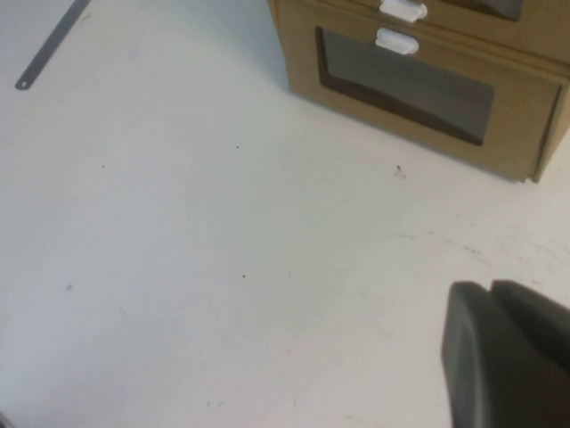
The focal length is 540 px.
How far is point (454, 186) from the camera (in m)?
0.536
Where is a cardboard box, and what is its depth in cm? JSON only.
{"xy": [492, 111], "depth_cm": 45.0}
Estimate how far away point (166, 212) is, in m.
0.606
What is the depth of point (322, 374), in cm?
47.8
